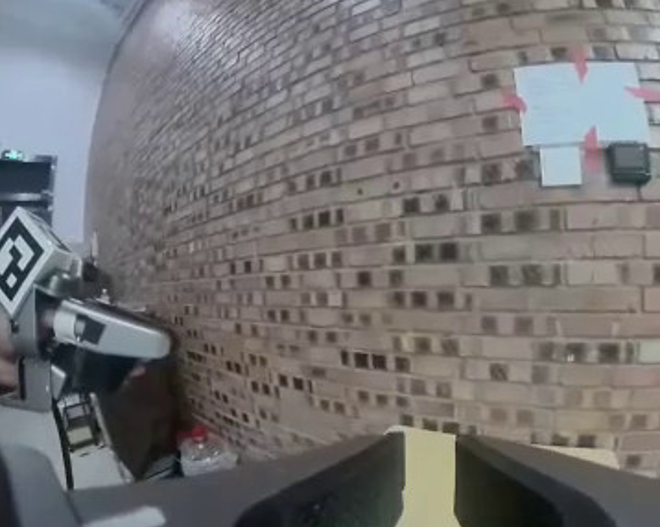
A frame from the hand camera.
### Has the surface at column 559, row 100 got more than 20 centimetres of space between it and the camera?
[a] Yes
[b] No
a

### Which of the surface at column 478, row 231 or the surface at column 404, row 188 is the shorter distance from the camera?
[a] the surface at column 478, row 231
[b] the surface at column 404, row 188
a

### Depth to the surface at column 631, row 395, please.
[a] 55 centimetres
[b] 33 centimetres
[c] 20 centimetres
b

